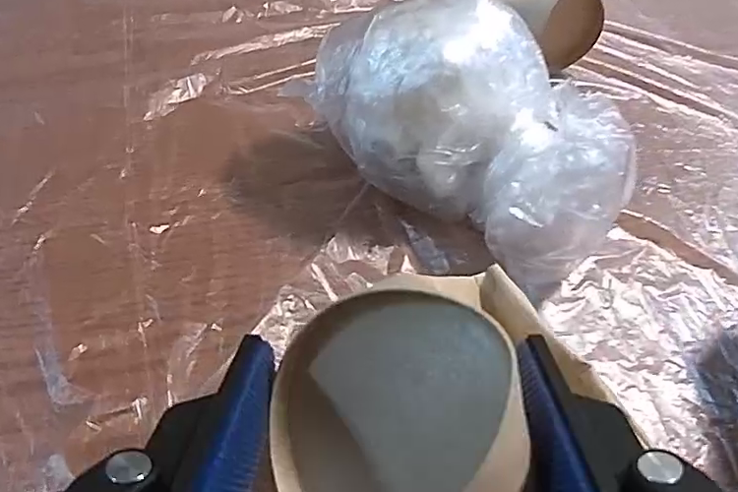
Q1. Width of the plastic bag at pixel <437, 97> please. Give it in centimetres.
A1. 7.1

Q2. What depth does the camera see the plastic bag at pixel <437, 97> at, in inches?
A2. 7.3

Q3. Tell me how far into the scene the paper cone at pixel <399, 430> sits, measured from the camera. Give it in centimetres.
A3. 9.2

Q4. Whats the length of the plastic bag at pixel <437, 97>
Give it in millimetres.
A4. 110

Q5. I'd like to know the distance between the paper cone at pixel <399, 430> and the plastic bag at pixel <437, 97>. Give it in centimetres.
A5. 11.7

